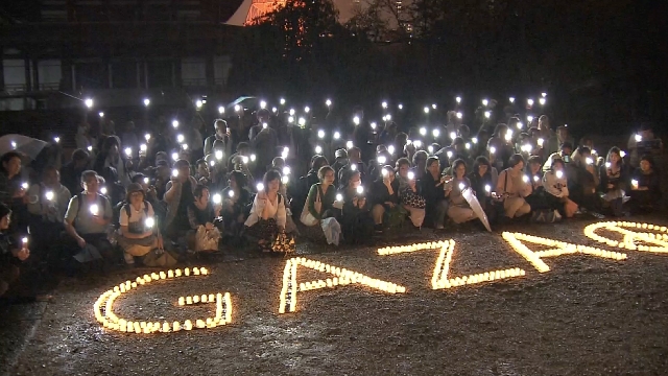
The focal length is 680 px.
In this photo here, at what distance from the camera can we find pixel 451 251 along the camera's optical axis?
8.37m

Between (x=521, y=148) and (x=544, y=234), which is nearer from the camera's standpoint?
(x=544, y=234)

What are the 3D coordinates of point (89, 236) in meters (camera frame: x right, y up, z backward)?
(-2.85, -0.57, -7.92)

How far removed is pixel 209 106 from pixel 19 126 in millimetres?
5801

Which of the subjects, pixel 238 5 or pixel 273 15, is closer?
pixel 273 15

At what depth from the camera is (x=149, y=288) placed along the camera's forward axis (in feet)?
23.4

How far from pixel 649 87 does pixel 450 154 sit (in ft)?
37.9

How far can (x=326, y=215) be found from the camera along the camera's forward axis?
9070 millimetres

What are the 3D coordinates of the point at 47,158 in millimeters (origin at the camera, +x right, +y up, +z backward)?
(-4012, 417, -9523)

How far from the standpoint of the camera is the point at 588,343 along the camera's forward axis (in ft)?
18.2

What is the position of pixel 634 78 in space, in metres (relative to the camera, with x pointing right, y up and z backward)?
(8.60, 3.13, -19.50)

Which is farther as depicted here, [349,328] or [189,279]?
[189,279]

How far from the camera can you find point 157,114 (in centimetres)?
2053

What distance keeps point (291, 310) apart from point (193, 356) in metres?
1.25

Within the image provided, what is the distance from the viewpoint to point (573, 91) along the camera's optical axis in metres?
20.2

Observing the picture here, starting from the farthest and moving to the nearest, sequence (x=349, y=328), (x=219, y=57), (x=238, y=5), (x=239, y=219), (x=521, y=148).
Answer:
(x=238, y=5) > (x=219, y=57) > (x=521, y=148) > (x=239, y=219) > (x=349, y=328)

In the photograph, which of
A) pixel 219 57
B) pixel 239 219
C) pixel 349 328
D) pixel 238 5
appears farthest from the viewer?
pixel 238 5

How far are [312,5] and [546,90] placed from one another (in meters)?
7.70

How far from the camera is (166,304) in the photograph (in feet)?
21.8

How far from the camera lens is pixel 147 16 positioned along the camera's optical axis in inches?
1176

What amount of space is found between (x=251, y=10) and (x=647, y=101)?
18.9 meters

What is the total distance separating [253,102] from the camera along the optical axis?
66.7 feet

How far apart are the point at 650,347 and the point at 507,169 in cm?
473
